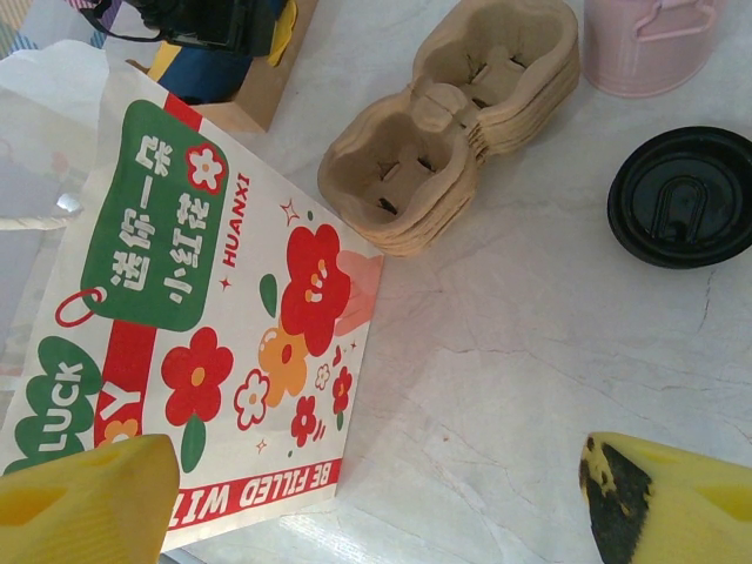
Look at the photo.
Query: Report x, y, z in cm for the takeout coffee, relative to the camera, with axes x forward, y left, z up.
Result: (30.8, -21.0, 5.8)
